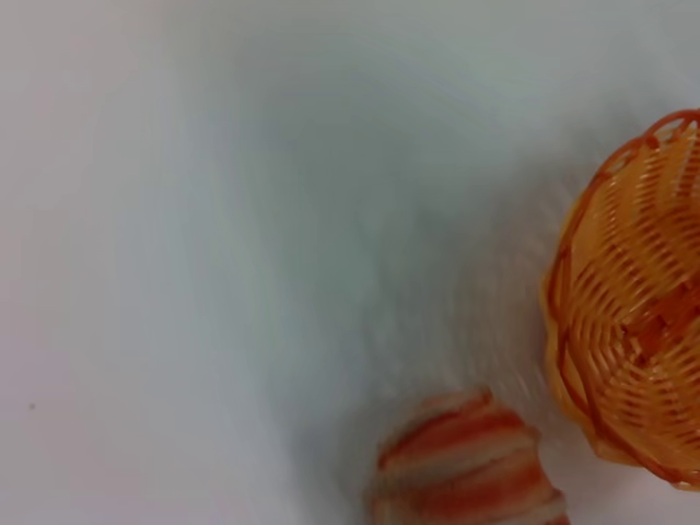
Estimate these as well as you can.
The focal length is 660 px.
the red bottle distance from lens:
not visible
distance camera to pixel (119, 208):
22cm
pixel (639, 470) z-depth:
26cm
